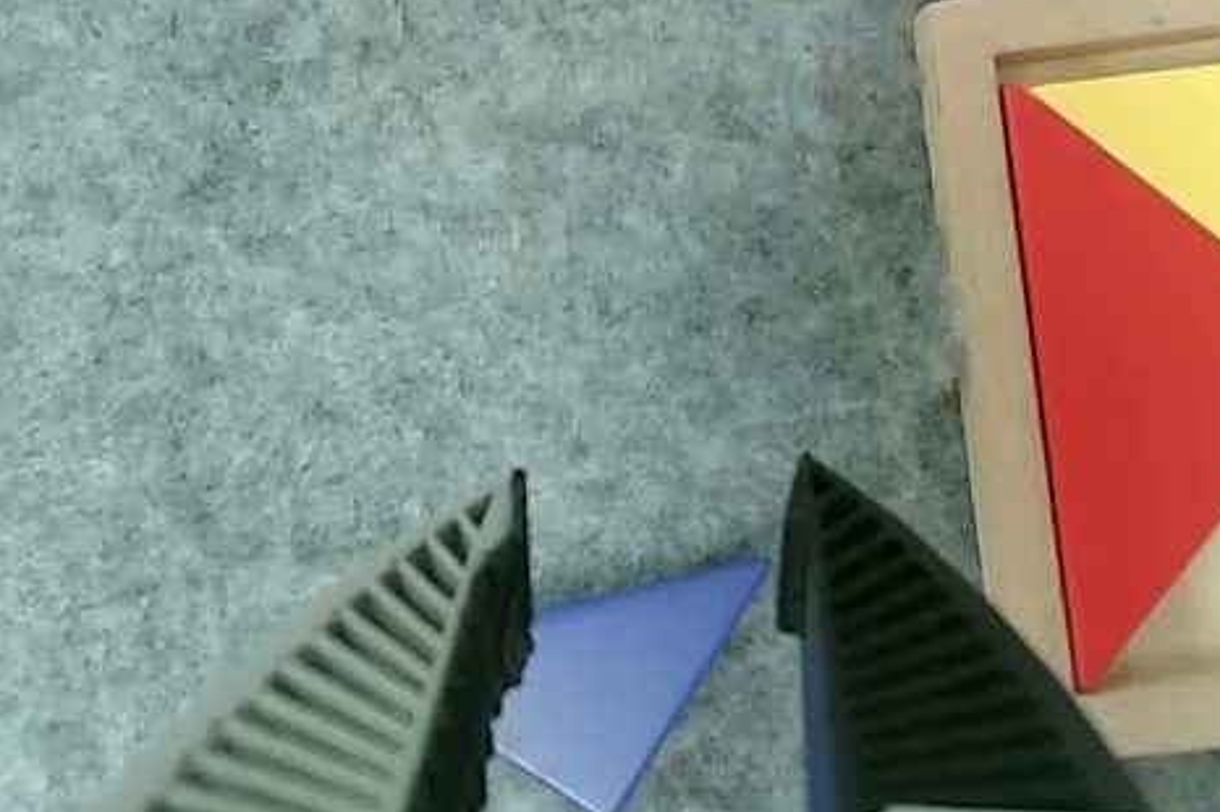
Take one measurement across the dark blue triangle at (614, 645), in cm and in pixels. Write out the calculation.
Actual size: about 2.6 cm
Opposite edges: (548, 603), (694, 696)
Size in the image = sqrt((694 - 548)^2 + (696 - 603)^2) = 173 px
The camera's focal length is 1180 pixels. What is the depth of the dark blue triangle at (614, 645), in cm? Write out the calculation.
Depth = focal length * actual size / size in the image = 1180 * 2.6 / 173 = 17.7 cm
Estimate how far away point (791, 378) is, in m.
0.184
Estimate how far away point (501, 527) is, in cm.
11.7
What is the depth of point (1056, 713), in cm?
9.0
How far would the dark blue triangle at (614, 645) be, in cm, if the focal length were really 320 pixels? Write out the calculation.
Depth = focal length * actual size / size in the image = 320 * 2.6 / 173 = 4.8 cm
